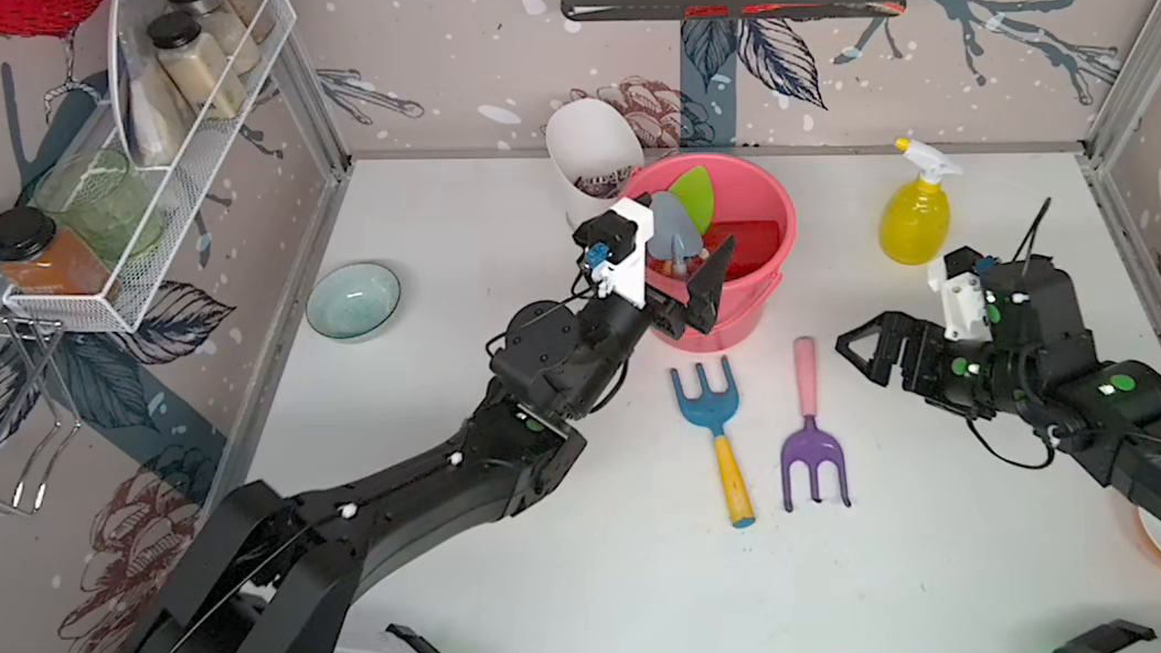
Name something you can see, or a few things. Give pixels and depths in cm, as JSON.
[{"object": "yellow spray bottle", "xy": [914, 221], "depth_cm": 111.3}, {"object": "blue toy rake", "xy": [715, 411], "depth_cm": 93.6}, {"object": "orange sauce jar", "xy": [62, 265], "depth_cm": 62.3}]
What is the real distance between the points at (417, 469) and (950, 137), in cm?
99.6
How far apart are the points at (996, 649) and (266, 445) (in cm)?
83.1
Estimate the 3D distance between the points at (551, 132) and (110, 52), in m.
0.487
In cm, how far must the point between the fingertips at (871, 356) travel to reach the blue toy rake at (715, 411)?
21.5
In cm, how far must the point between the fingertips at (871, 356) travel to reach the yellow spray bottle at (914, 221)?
35.9
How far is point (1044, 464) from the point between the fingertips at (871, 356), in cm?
19.6
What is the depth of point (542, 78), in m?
1.193
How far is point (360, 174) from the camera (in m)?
1.232
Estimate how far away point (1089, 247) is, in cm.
113.0
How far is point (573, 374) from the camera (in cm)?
61.3
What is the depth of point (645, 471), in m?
0.913
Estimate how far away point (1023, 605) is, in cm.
81.8
